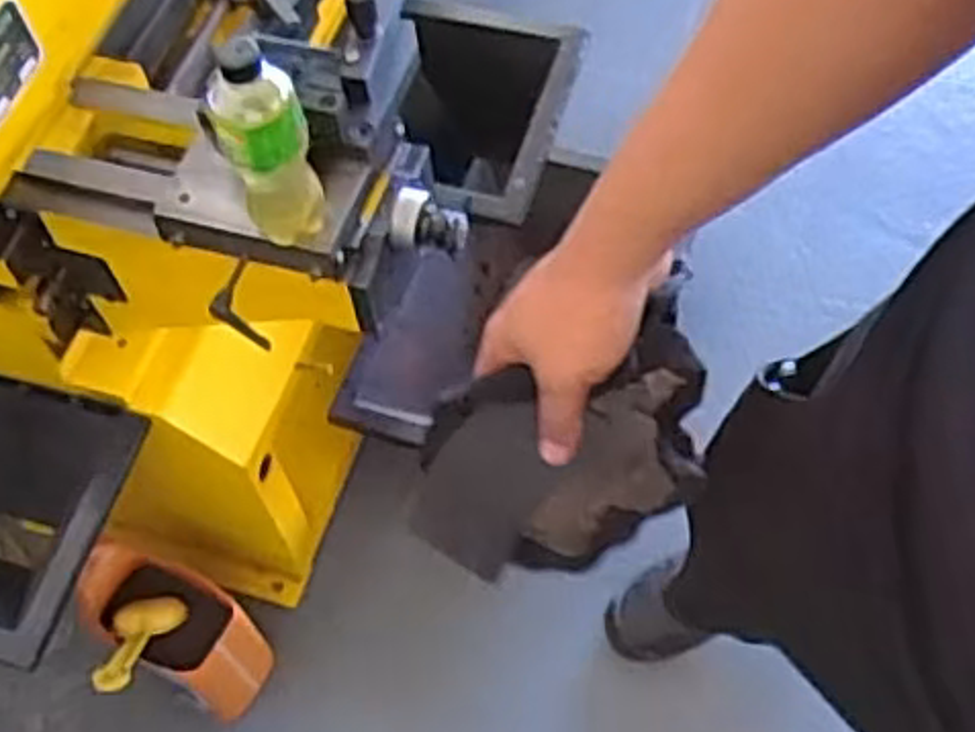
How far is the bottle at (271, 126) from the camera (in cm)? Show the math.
Edge pixels: (218, 43), (313, 238)
Actual size ~ 15.4 cm
Size in the image = sqrt((313 - 218)**2 + (238 - 43)**2) = 217 px
Focal length ~ 1160 px
Depth = focal length * actual size / size in the image = 1160 * 15.4 / 217 = 82.3 cm
